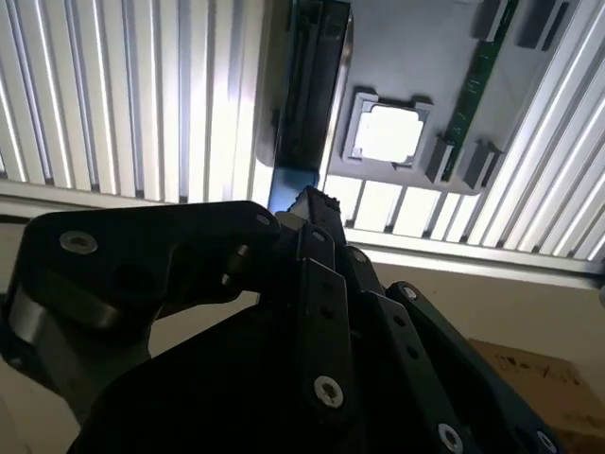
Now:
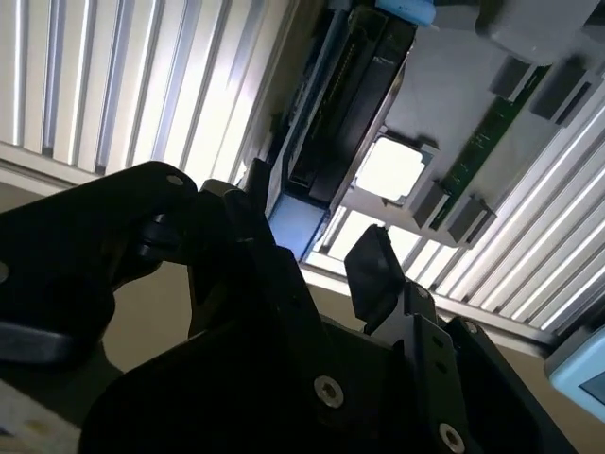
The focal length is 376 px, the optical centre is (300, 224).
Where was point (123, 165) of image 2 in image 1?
[157, 185]
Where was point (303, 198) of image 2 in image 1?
[292, 167]
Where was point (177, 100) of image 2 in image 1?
[189, 117]
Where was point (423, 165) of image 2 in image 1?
[422, 123]
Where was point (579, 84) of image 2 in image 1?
[556, 6]
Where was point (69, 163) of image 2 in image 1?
[114, 193]
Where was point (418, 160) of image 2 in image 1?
[415, 119]
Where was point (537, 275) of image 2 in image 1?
[569, 205]
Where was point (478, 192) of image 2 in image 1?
[484, 136]
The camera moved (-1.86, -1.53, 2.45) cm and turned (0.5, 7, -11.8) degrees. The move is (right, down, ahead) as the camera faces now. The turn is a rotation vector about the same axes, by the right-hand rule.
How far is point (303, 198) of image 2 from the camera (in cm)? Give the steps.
Same point in image 1: (292, 167)
Lens distortion: small
Corrected for the turn = (292, 167) rotated by (-0.5, -7, 11.8) degrees = (258, 165)
Parallax in x = 258 - 303 = -45 px
Pixels from centre = 258 - 300 = -42 px
Depth = (focal length * move right - pixels from centre * move ahead) / parallax = (376 * (-1.86) - (-42) * 2.45) / (-45) = (-699.36 - (-102.9)) / (-45) = -596.46 / (-45) = 13.3 cm
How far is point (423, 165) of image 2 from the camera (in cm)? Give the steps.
Same point in image 1: (422, 123)
Lens distortion: small
Corrected for the turn = (422, 123) rotated by (-0.5, -7, 11.8) degrees = (390, 151)
Parallax in x = 390 - 423 = -33 px
Pixels from centre = 390 - 300 = 90 px
Depth = (focal length * move right - pixels from centre * move ahead) / parallax = (376 * (-1.86) - 90 * 2.45) / (-33) = (-699.36 - 220.5) / (-33) = -919.86 / (-33) = 27.9 cm
